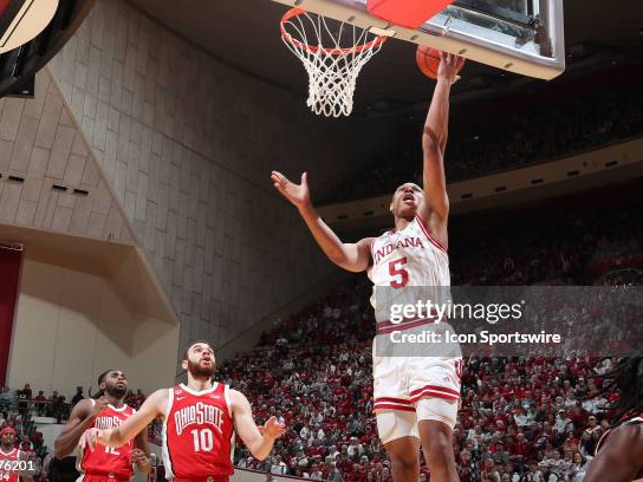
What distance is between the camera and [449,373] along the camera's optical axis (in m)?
4.26

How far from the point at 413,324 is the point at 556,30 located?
214 centimetres

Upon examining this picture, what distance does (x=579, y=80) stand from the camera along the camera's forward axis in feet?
84.6

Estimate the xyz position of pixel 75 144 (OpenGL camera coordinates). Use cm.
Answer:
(-580, 227, -2010)

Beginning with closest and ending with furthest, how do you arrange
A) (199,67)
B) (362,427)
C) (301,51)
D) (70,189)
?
1. (301,51)
2. (362,427)
3. (70,189)
4. (199,67)

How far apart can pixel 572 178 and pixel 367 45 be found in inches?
625

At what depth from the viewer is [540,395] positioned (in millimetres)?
14045

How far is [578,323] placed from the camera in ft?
54.0

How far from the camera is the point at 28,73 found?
1151cm

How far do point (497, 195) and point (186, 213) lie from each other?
29.4ft

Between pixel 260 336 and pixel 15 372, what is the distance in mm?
6905

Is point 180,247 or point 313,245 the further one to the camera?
point 313,245

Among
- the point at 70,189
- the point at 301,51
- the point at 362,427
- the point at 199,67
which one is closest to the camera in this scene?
the point at 301,51

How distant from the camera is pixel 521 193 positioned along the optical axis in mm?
24573

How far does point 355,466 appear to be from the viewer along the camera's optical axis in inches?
548

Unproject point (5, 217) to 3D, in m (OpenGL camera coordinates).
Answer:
(-7.37, 0.54, -19.91)

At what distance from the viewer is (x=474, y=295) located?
2210cm

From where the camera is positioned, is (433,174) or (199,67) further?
(199,67)

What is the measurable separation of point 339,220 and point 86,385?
9330 mm

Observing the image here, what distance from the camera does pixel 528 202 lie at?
25829mm

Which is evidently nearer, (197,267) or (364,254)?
(364,254)

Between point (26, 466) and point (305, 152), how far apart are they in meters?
18.5

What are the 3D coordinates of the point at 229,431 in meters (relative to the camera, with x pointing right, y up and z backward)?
(-0.57, -1.20, -5.36)
